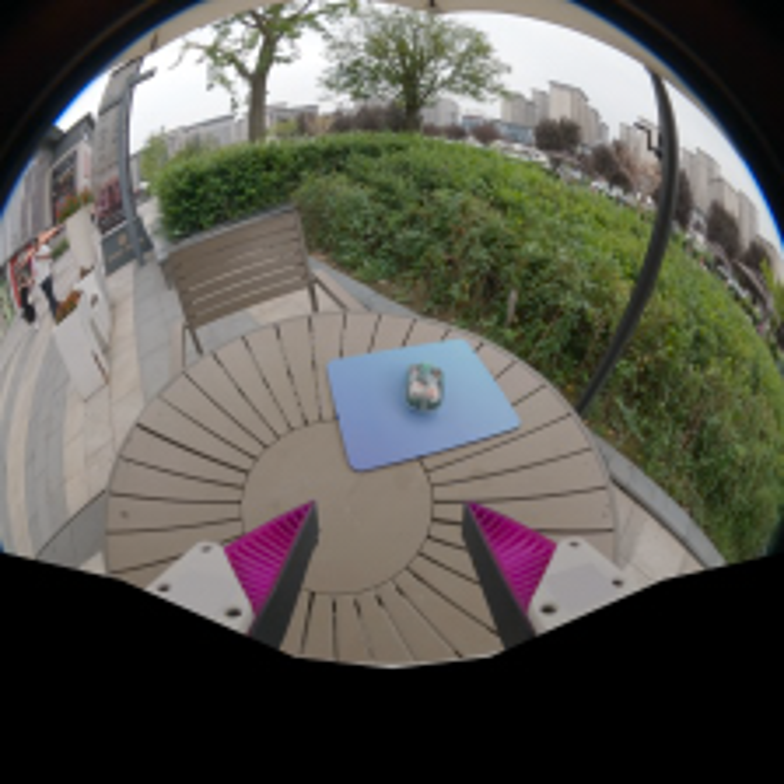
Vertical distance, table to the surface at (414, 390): 1.3in
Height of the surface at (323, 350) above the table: 0.0in
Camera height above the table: 14.1in
